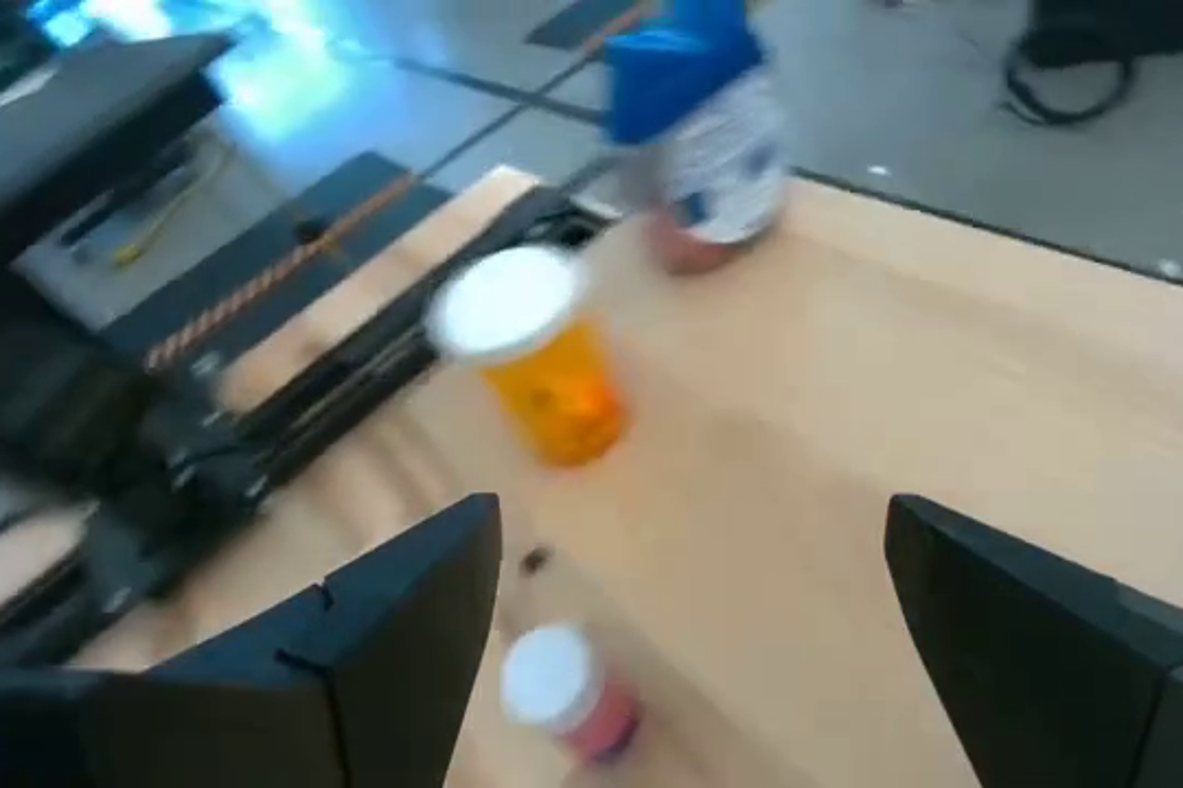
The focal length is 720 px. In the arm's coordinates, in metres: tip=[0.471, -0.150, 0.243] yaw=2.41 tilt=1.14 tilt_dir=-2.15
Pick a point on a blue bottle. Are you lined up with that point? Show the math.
Blue bottle: pixel (693, 110)
Where the gripper would land, going straight down: (804, 734)
Error right in the picture ≈ 0.003 m
Error up in the picture ≈ 0.184 m
Picture right, in the arm's axes = (cos(yaw), sin(yaw)) = (cos(2.41), sin(2.41)) = (-0.744, 0.668)
Picture up, in the arm's axes = (-sin(yaw), cos(yaw)) = (-0.668, -0.744)
Move = error right × picture right + error up × picture up = 0.003 × (-0.744, 0.668) + 0.184 × (-0.668, -0.744) = (-0.125, -0.135) m
Target = tip + move = (0.471, -0.150) + (-0.125, -0.135) = (0.346, -0.285) m
Distance to move = √((-0.125)² + (-0.135)²) = 0.184 m
Lined up (within 0.02 m)? 0.184 ≥ 0.02, so no
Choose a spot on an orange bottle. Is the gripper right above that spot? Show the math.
Orange bottle: pixel (542, 360)
Where the gripper would land, going straight down: (804, 734)
Error right in the picture ≈ -0.058 m
Error up in the picture ≈ 0.102 m
Picture right, in the arm's axes = (cos(yaw), sin(yaw)) = (cos(2.41), sin(2.41)) = (-0.744, 0.668)
Picture up, in the arm's axes = (-sin(yaw), cos(yaw)) = (-0.668, -0.744)
Move = error right × picture right + error up × picture up = -0.058 × (-0.744, 0.668) + 0.102 × (-0.668, -0.744) = (-0.025, -0.115) m
Target = tip + move = (0.471, -0.150) + (-0.025, -0.115) = (0.446, -0.265) m
Distance to move = √((-0.025)² + (-0.115)²) = 0.118 m
Lined up (within 0.02 m)? 0.118 ≥ 0.02, so no
